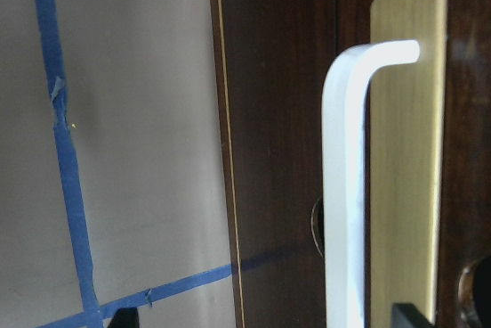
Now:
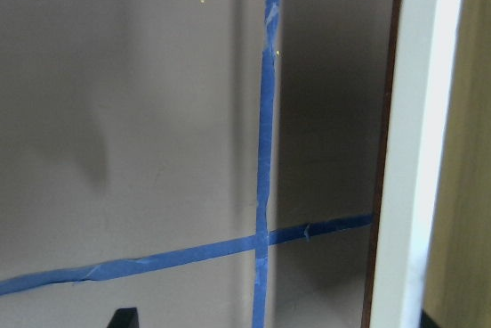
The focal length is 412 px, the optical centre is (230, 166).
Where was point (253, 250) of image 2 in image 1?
out of view
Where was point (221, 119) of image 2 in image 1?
[13, 204]
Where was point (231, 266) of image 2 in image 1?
out of view
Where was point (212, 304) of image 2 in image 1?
out of view
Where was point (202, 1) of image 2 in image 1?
out of view
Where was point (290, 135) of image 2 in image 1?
[107, 205]
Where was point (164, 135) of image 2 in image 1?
out of view
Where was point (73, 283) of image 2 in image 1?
out of view
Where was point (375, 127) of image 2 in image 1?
[216, 179]
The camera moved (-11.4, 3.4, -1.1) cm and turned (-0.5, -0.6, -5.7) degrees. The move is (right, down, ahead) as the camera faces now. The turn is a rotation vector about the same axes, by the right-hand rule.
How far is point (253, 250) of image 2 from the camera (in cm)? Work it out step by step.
Same point in image 1: out of view, so can't triangulate
Depth ≈ 27.3 cm
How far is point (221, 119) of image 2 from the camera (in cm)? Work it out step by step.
Same point in image 1: (13, 204)
Lens distortion: small
With the camera's turn undone = (13, 204) rotated by (0.5, 0.6, 5.7) degrees = (16, 179)
Disparity in x = 16 - 221 = -205 px
Pixels from centre = 16 - 230 = -214 px
Depth = (focal length × move right - pixels from centre × move ahead) / disparity = (412 × (-11.4) - (-214) × (-1.1)) / (-205) = (-4696.8 - 235.4) / (-205) = -4932.2 / (-205) = 24.1 cm
